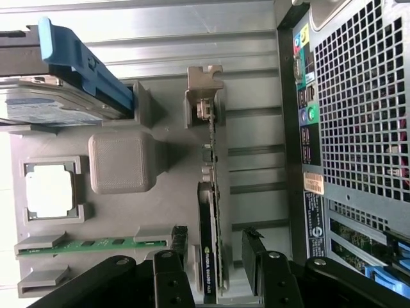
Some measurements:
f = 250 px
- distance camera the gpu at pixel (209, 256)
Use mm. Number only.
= 185
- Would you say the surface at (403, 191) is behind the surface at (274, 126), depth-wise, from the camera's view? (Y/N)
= N
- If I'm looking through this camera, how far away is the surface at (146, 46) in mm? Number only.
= 259
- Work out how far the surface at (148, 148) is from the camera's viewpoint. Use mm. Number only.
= 121
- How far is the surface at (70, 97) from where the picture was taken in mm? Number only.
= 137
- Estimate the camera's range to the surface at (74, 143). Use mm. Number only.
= 251
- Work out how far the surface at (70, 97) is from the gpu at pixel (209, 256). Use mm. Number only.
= 139
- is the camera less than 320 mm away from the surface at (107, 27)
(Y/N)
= Y
